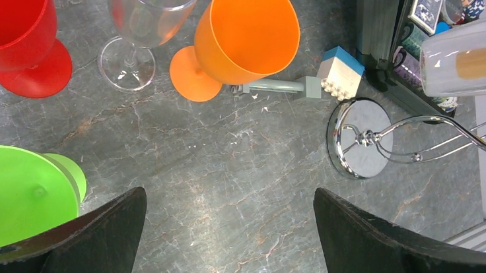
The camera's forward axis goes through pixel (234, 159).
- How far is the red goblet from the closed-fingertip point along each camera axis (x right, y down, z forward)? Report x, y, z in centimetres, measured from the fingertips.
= (-17.8, -11.9, 7.0)
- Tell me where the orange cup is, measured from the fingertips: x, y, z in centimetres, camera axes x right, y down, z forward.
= (1.3, -13.7, 15.3)
